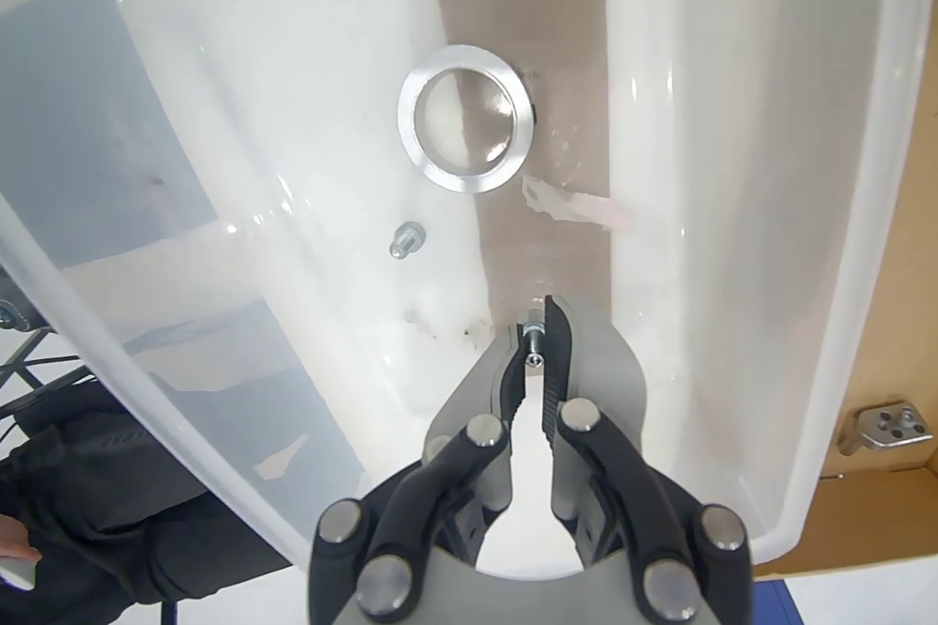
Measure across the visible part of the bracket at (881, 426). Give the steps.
True span ≈ 2.8 cm
Endpoints: (876, 405), (887, 450)
Apparent span = sqrt((887 - 876)^2 + (450 - 405)^2) = 46 px
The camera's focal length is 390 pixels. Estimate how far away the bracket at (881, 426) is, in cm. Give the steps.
Depth = focal length * true span / apparent span = 390 * 2.8 / 46 = 23.7 cm
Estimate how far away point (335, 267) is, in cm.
18.4
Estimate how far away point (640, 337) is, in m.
0.212
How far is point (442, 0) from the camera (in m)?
0.130
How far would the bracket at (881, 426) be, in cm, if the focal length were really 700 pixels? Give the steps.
Depth = focal length * true span / apparent span = 700 * 2.8 / 46 = 42.6 cm
